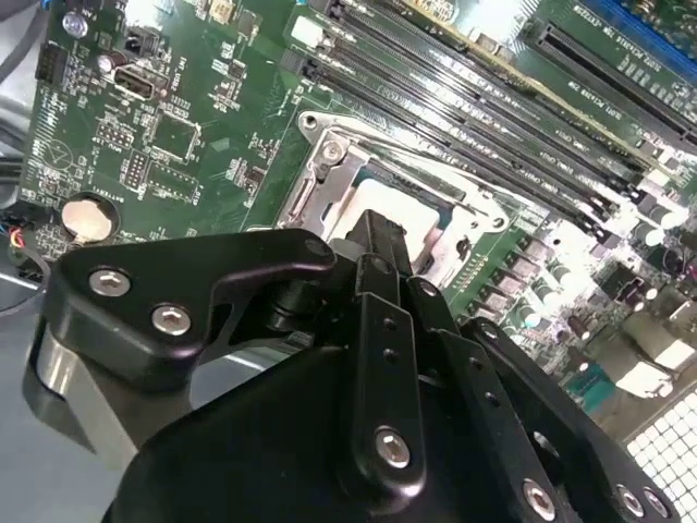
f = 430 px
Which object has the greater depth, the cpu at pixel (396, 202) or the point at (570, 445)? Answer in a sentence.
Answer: The cpu at pixel (396, 202) is more distant.
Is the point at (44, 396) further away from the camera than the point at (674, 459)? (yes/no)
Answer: no
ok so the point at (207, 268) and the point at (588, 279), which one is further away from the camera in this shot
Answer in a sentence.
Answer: The point at (588, 279) is deeper.
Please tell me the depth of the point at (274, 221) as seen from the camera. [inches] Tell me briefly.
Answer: About 7.4in.
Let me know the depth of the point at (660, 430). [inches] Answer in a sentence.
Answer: The camera is 8.2in from the point at (660, 430).
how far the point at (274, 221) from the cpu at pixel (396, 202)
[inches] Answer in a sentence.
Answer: It comes to 2.1in.
